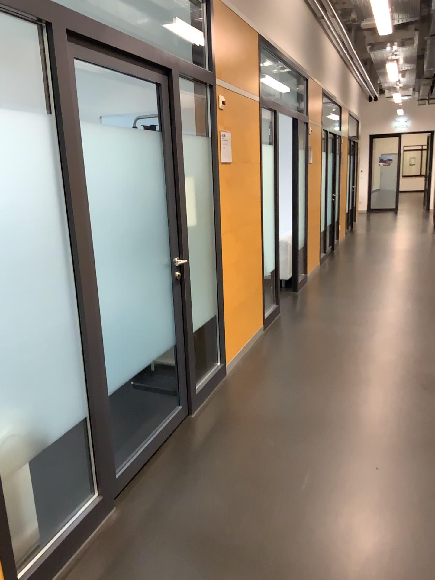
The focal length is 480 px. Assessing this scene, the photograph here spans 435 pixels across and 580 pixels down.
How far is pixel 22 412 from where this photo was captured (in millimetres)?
1731

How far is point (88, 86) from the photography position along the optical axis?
13.0 ft

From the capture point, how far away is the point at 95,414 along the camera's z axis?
6.81 ft

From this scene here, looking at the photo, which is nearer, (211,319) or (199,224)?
(199,224)

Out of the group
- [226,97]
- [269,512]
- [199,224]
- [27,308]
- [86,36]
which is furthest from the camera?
[226,97]

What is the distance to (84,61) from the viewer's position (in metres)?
2.00

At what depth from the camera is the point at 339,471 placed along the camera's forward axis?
8.09 ft

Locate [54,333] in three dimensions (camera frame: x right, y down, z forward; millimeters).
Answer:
(-629, 192, 1876)

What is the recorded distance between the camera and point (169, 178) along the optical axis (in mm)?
2734

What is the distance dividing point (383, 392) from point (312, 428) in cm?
71

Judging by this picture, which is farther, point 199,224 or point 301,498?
point 199,224

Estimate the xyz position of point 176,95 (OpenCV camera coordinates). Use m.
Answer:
(-0.23, -1.09, 2.81)

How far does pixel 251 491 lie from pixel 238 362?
1677 mm

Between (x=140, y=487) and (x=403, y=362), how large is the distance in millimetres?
2320

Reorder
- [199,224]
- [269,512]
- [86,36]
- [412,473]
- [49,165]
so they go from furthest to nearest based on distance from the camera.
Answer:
[199,224] → [412,473] → [269,512] → [86,36] → [49,165]

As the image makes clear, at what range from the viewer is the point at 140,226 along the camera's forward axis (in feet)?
8.18

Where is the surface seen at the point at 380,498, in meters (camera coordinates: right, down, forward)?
(0.77, 1.00, 2.25)

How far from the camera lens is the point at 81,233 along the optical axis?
196 cm

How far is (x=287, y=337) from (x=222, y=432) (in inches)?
69.0

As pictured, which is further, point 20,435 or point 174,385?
point 174,385

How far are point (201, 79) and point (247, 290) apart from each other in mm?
1794

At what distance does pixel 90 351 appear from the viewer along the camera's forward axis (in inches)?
80.8

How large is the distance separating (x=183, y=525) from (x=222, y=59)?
2.91 metres
